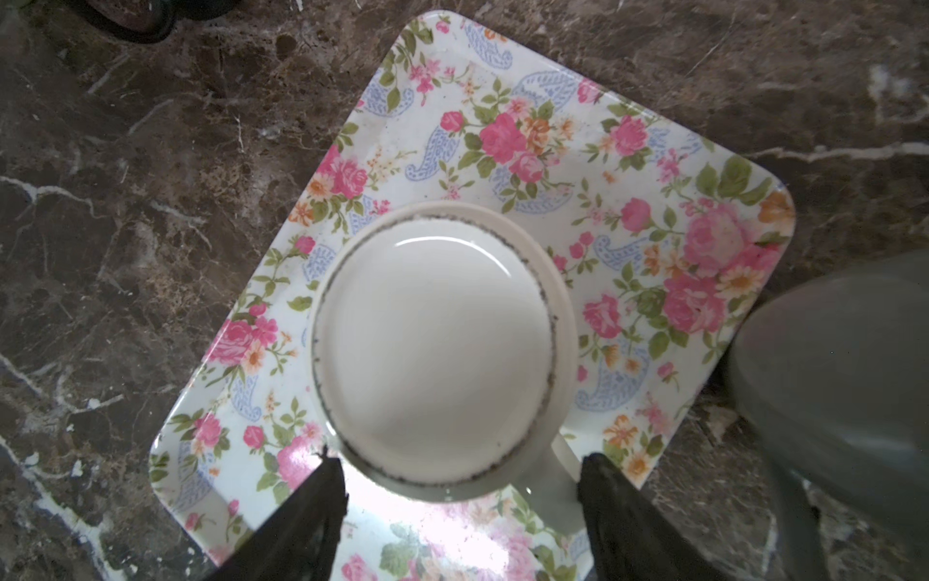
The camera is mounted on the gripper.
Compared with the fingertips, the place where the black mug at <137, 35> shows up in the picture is higher.
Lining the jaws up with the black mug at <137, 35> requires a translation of 7.8 inches left and 5.0 inches up.
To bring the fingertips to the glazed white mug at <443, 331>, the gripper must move 0.2 inches left, 1.5 inches up and 0.5 inches forward.
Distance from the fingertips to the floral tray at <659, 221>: 5.6 inches.
